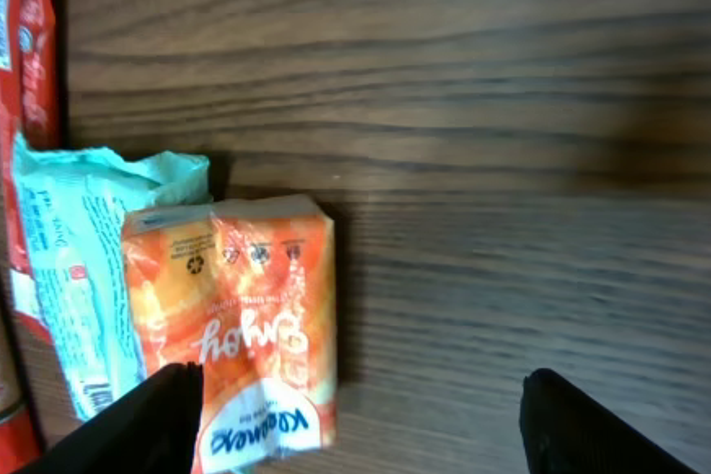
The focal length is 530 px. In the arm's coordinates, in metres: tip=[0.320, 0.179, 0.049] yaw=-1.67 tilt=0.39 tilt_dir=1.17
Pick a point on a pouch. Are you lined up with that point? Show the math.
Pouch: pixel (240, 323)
Spot straight below the gripper: (443, 264)
Gap right in the picture ~ -0.047 m
Gap up in the picture ~ -0.013 m
Picture right, in the arm's axes = (cos(yaw), sin(yaw)) = (cos(-1.67), sin(-1.67)) = (-0.099, -0.995)
Picture up, in the arm's axes = (-sin(yaw), cos(yaw)) = (0.995, -0.099)
Move = gap right * picture right + gap up * picture up = -0.047 * (-0.099, -0.995) + (-0.013) * (0.995, -0.099) = (-0.008, 0.048) m
Goal = tip + move = (0.320, 0.179) + (-0.008, 0.048) = (0.312, 0.227) m
Distance to move = sqrt((-0.008)**2 + 0.048**2) = 0.049 m
Lined up (within 0.02 m)? 0.049 >= 0.02, so no
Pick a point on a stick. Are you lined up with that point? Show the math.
Stick: pixel (22, 56)
Spot straight below the gripper: (443, 264)
Gap right in the picture ~ -0.144 m
Gap up in the picture ~ 0.054 m
Picture right, in the arm's axes = (cos(yaw), sin(yaw)) = (cos(-1.67), sin(-1.67)) = (-0.099, -0.995)
Picture up, in the arm's axes = (-sin(yaw), cos(yaw)) = (0.995, -0.099)
Move = gap right * picture right + gap up * picture up = -0.144 * (-0.099, -0.995) + 0.054 * (0.995, -0.099) = (0.068, 0.138) m
Goal = tip + move = (0.320, 0.179) + (0.068, 0.138) = (0.388, 0.317) m
Distance to move = sqrt(0.068**2 + 0.138**2) = 0.154 m
Lined up (within 0.02 m)? 0.154 >= 0.02, so no
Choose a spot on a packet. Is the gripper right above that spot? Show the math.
Packet: pixel (82, 284)
Spot straight below the gripper: (443, 264)
Gap right in the picture ~ -0.117 m
Gap up in the picture ~ -0.019 m
Picture right, in the arm's axes = (cos(yaw), sin(yaw)) = (cos(-1.67), sin(-1.67)) = (-0.099, -0.995)
Picture up, in the arm's axes = (-sin(yaw), cos(yaw)) = (0.995, -0.099)
Move = gap right * picture right + gap up * picture up = -0.117 * (-0.099, -0.995) + (-0.019) * (0.995, -0.099) = (-0.007, 0.118) m
Goal = tip + move = (0.320, 0.179) + (-0.007, 0.118) = (0.313, 0.297) m
Distance to move = sqrt((-0.007)**2 + 0.118**2) = 0.118 m
Lined up (within 0.02 m)? 0.118 >= 0.02, so no
